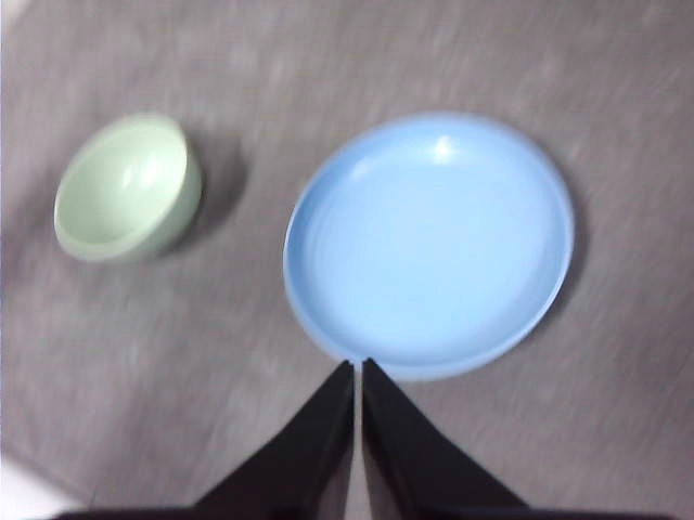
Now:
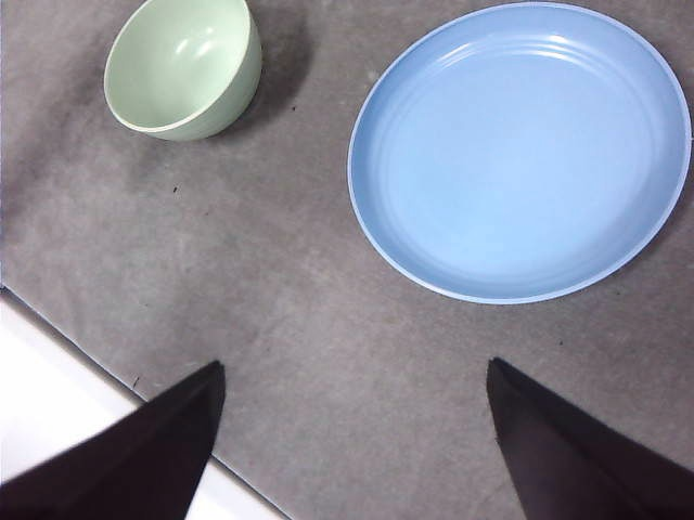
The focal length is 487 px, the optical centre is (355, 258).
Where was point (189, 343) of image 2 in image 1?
[144, 452]
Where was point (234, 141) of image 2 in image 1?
[180, 255]
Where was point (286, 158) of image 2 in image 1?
[230, 265]
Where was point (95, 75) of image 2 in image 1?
[47, 209]
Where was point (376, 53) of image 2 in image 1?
[302, 169]
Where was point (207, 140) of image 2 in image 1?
[155, 257]
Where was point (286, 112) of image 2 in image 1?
[227, 224]
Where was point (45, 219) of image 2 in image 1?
out of view
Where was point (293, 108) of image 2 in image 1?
[233, 221]
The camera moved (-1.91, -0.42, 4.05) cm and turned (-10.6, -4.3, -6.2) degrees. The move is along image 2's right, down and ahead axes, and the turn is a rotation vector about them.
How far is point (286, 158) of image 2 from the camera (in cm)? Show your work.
In image 1: (230, 265)
Lens distortion: small
Without the rotation = (230, 265) rotated by (10.6, 4.3, 6.2) degrees = (271, 163)
Parallax in x = 271 - 286 = -15 px
Pixels from centre = 271 - 355 = -84 px
Depth = (focal length * move right - pixels from centre * move ahead) / parallax = (487 * (-1.91) - (-84) * 4.05) / (-15) = (-930.17 - (-340.2)) / (-15) = -589.97 / (-15) = 39.3 cm
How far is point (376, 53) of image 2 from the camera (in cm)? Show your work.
In image 1: (302, 169)
Lens distortion: small
Without the rotation = (302, 169) rotated by (10.6, 4.3, 6.2) degrees = (352, 69)
Parallax in x = 352 - 376 = -24 px
Pixels from centre = 352 - 355 = -3 px
Depth = (focal length * move right - pixels from centre * move ahead) / parallax = (487 * (-1.91) - (-3) * 4.05) / (-24) = (-930.17 - (-12.15)) / (-24) = -918.02 / (-24) = 38.3 cm
